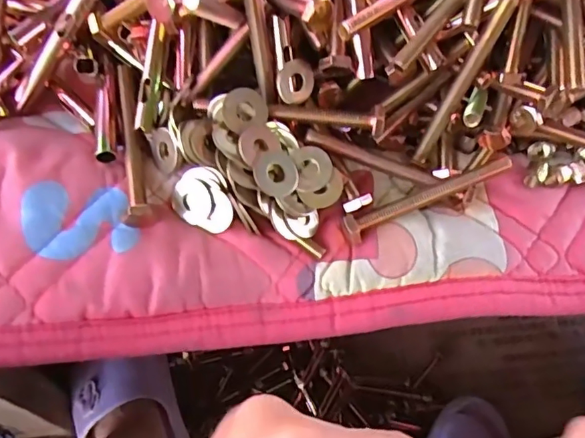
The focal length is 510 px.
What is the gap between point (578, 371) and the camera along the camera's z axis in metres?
0.739

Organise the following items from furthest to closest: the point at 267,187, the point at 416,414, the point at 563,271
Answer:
the point at 416,414
the point at 563,271
the point at 267,187

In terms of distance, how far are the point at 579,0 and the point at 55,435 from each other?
1.830 ft

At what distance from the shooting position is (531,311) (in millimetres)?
277

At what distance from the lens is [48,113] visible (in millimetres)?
310

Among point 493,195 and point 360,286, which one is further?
point 493,195

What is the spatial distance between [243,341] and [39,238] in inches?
4.64

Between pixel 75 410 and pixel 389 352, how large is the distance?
1.325 ft

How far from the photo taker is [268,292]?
0.890ft

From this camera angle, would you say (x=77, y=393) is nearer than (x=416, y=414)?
Yes

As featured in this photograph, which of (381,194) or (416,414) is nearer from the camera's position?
(381,194)

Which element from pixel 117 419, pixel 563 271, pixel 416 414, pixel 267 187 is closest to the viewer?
pixel 267 187

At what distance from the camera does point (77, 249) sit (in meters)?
0.264

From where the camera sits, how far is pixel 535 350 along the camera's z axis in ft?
2.421

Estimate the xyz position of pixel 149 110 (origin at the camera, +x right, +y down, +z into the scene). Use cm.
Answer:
(-7.9, -6.0, 28.1)

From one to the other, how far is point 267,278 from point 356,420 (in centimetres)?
41.1

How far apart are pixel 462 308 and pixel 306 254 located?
87 mm

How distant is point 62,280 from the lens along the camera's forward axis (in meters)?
0.257

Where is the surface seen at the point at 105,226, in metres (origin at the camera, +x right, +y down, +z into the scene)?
(-0.100, 0.004, 0.272)

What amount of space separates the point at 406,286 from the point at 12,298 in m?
0.201

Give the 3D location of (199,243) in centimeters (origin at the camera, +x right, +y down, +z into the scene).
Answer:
(-5.0, 1.3, 27.2)

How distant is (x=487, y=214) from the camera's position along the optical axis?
300 mm

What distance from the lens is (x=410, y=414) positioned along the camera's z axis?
25.54 inches
